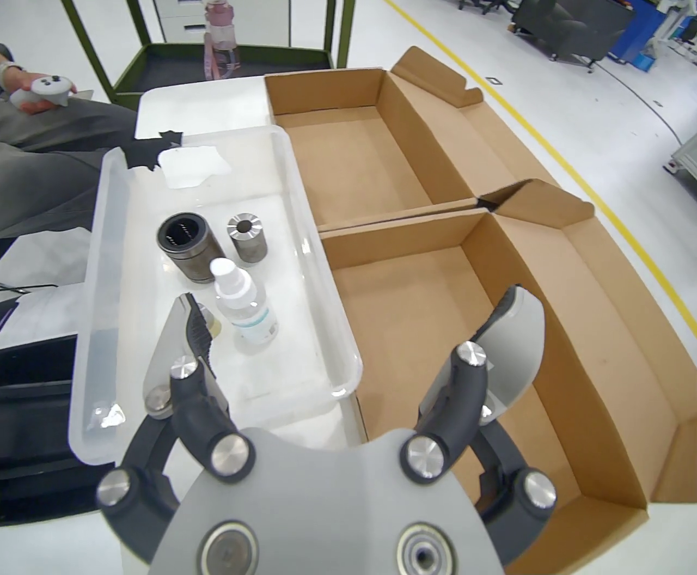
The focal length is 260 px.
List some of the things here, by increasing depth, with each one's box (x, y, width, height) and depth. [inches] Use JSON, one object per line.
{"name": "white plastic bottle", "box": [210, 258, 68, 87], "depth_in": 7.7}
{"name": "cardboard box", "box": [322, 180, 375, 393], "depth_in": 8.5}
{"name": "clear plastic bin", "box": [69, 126, 293, 338], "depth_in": 11.2}
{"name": "dark metal cylinder", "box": [157, 212, 68, 71], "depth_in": 11.7}
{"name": "silver metal cylinder", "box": [227, 213, 40, 51], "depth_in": 12.1}
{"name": "cardboard box", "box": [265, 47, 290, 184], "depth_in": 17.5}
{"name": "pink water bottle", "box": [204, 0, 37, 80], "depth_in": 30.5}
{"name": "green metal cart", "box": [62, 0, 293, 110], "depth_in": 32.9}
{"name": "black plastic tray", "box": [114, 44, 218, 65], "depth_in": 33.0}
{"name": "white drawer cabinet", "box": [155, 0, 136, 46], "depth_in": 57.2}

